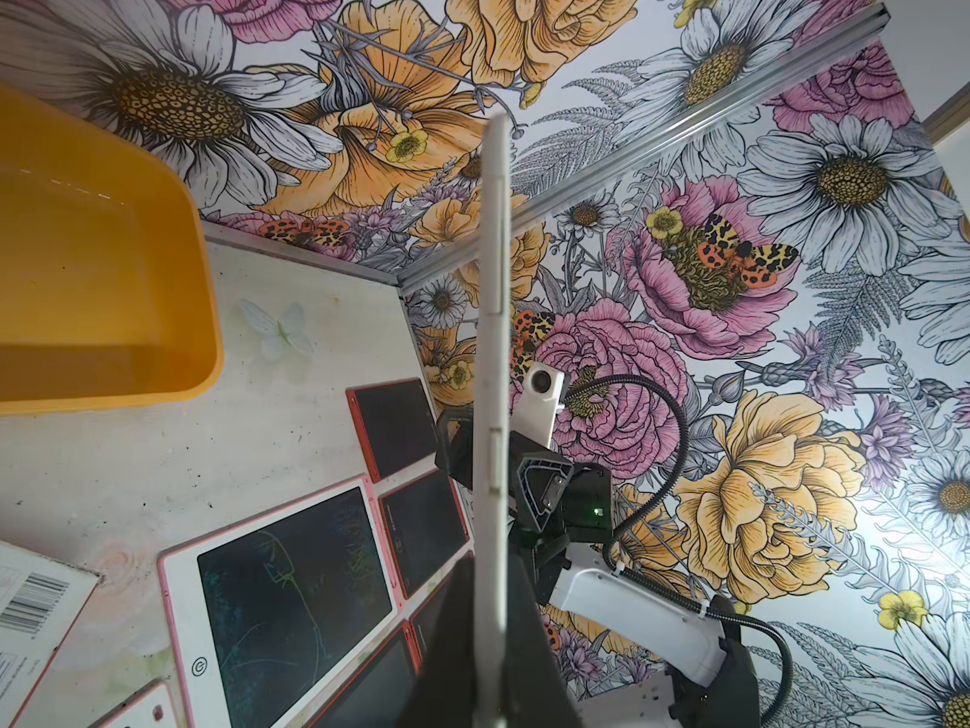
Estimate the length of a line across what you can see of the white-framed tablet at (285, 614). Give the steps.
True span ≈ 27.0 cm
Edges: (175, 657), (390, 574)
Apparent span = √((390 - 175)² + (657 - 574)²) = 230 px
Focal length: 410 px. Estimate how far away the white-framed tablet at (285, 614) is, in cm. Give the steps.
Depth = focal length · true span / apparent span = 410 · 27.0 / 230 = 48.1 cm
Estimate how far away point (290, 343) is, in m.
0.582
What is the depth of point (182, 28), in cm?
33.5
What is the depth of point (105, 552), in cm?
33.3
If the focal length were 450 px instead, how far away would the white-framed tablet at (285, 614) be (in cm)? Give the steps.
Depth = focal length · true span / apparent span = 450 · 27.0 / 230 = 52.8 cm
